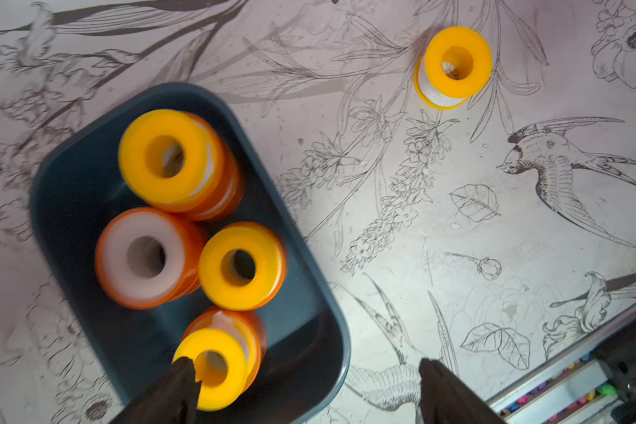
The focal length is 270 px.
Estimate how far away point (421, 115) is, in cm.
25.3
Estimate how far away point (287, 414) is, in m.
0.198
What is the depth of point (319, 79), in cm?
25.3
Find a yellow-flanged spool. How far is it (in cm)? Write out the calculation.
Position in the image: (240, 287)
Endpoints: (200, 271), (286, 261)
Span in pixels = √((286 − 200)² + (271 − 261)²) = 87 px
Actual span ≈ 6.5 cm
Distance = focal length × actual span / span in pixels = 270 × 6.5 / 87 = 20.2 cm
